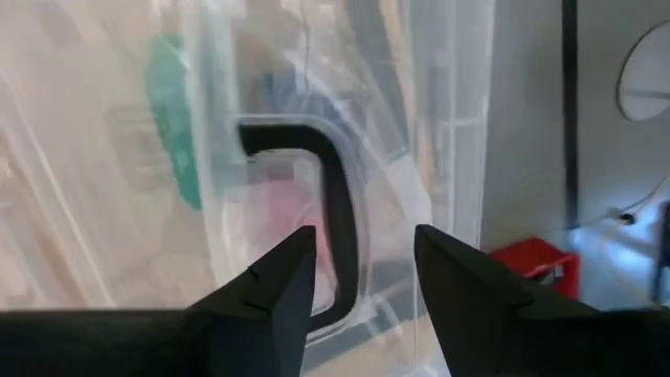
Please estimate how far the black handle located at (277, 136) lies ahead of the gripper tips along its pointing axis. I need it in centimetres.

19.2

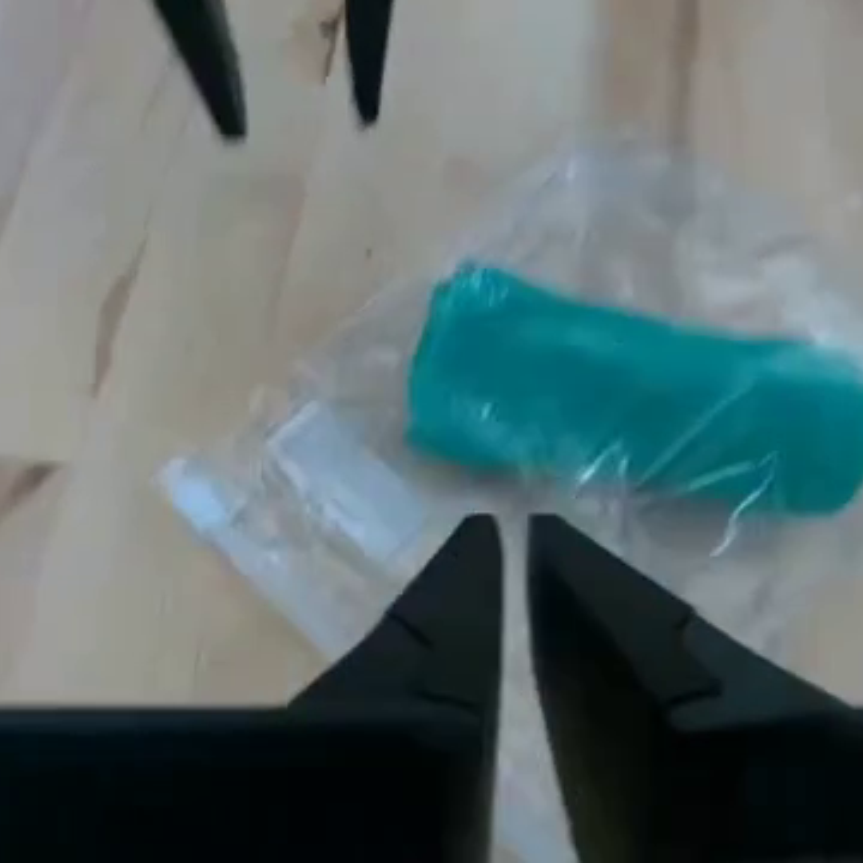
Please estimate how far the teal-green ribbed cloth bandage lies ahead of the gripper tips along its pointing axis. I need it in centimetres.

8.5

